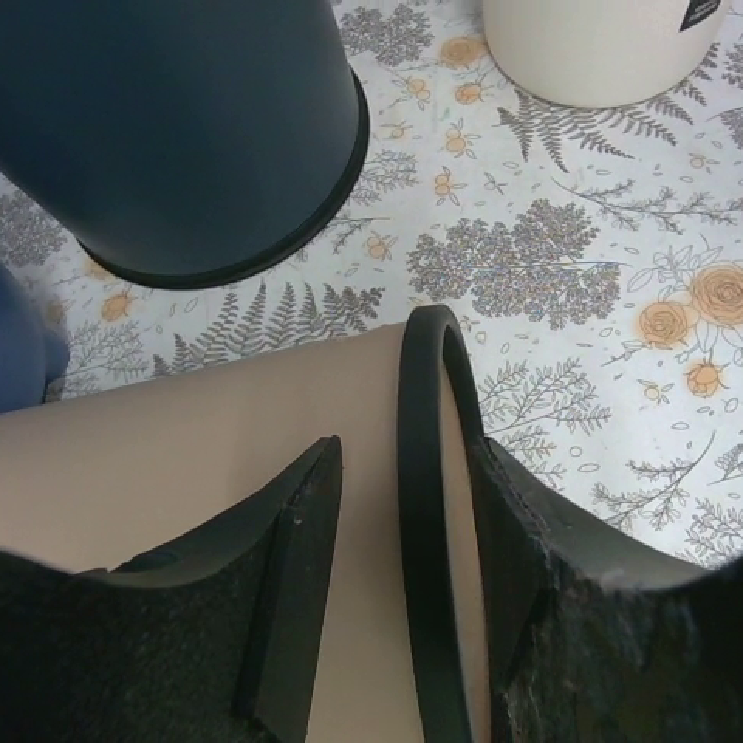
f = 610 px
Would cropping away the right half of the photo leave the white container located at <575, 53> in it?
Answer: no
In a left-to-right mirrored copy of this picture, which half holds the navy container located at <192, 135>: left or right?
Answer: right
